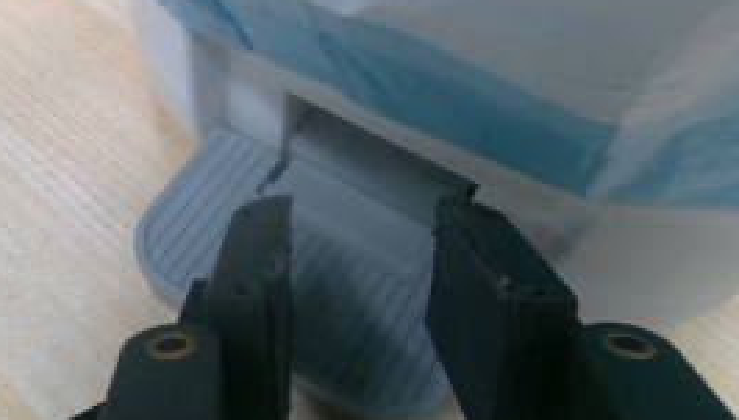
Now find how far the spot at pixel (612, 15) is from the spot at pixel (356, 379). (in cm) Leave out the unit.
6.3
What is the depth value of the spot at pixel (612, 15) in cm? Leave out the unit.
5.0
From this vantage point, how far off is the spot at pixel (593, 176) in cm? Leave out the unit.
8.2
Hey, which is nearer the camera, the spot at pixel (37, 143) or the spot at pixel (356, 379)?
spot at pixel (356, 379)
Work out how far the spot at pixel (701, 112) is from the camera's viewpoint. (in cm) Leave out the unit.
6.7
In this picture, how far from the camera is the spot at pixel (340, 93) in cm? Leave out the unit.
9.1
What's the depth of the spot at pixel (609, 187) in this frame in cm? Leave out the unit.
8.5
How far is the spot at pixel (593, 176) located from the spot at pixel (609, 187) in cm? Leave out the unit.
0.4
